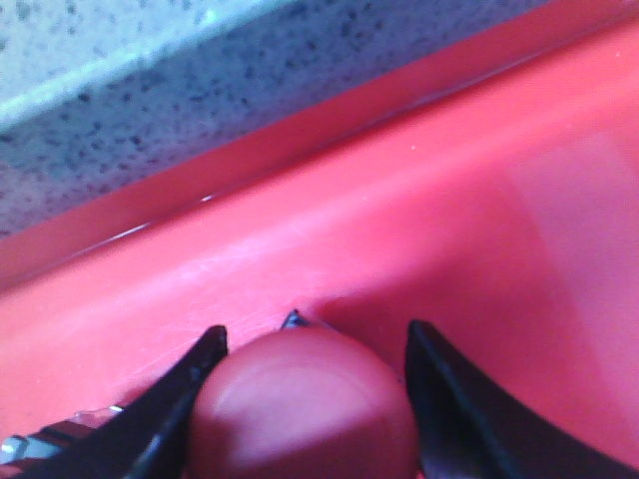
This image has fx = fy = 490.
(1) Between the red button at pixel (299, 408) and the red tray at pixel (270, 239), how far is it?
Solution: 9 cm
(2) Please report the distance between the lens and the red tray at pixel (270, 239).
Solution: 17 cm
(3) the depth at the red button at pixel (299, 408)?
Solution: 8 cm
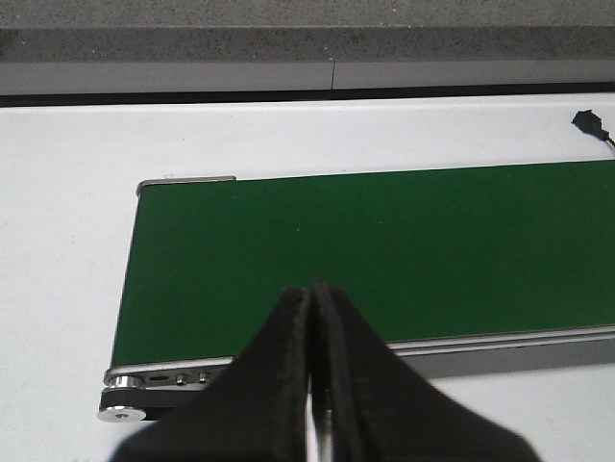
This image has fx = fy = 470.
(4) Between the small black connector at pixel (588, 121) and the surface at (524, 236), how far is it?
Solution: 26 cm
(5) Please report the distance between the lens and the small black connector at pixel (588, 121).
Solution: 54 cm
(6) the depth at the surface at (524, 236)?
Solution: 36 cm
